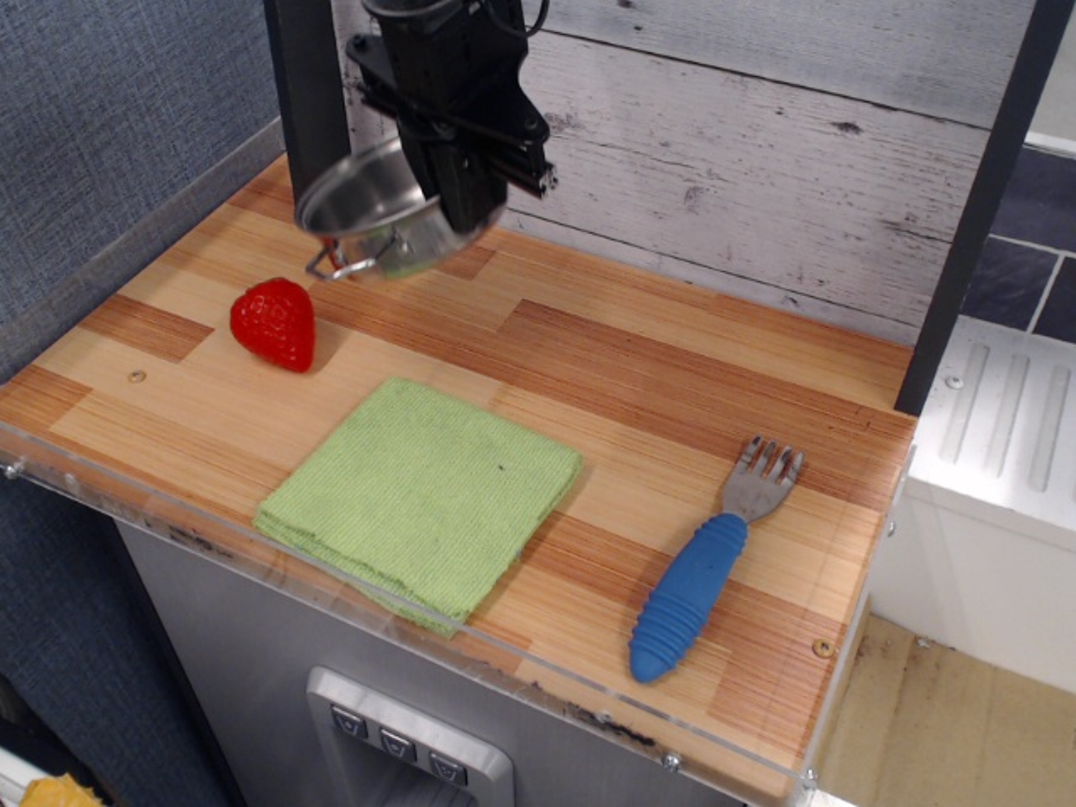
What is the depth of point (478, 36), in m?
0.366
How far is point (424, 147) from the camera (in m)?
0.406
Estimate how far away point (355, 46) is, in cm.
40.5
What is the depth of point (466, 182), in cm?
39.6
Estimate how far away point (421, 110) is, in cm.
38.0
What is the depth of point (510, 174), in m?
0.386
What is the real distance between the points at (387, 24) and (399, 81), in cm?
4.0
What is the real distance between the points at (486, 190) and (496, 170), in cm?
3.2
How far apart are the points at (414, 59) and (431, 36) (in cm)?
1.7
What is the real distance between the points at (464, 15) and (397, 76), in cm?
3.9
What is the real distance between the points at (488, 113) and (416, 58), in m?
0.032
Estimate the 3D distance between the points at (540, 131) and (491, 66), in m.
0.037
